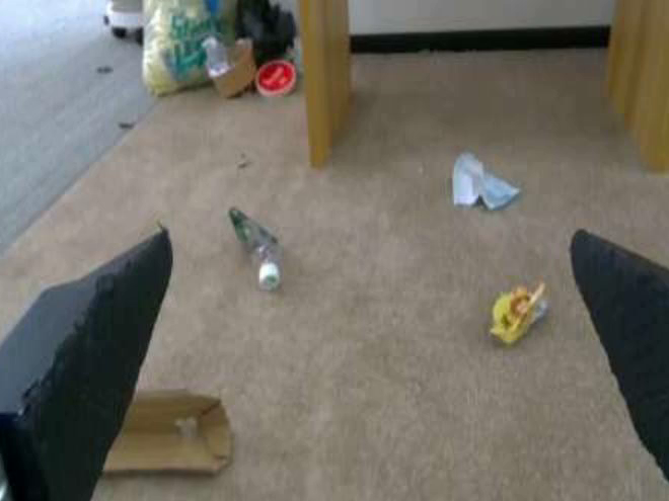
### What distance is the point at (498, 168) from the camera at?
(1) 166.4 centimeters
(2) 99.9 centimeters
(2)

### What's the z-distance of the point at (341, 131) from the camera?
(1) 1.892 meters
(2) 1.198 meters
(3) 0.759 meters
(2)

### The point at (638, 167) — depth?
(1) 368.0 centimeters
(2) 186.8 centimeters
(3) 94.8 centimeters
(3)

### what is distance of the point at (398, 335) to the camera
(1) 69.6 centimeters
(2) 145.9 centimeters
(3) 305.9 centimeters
(1)

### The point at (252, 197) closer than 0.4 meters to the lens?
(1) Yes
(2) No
(2)

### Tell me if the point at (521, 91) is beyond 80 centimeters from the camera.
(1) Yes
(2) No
(1)

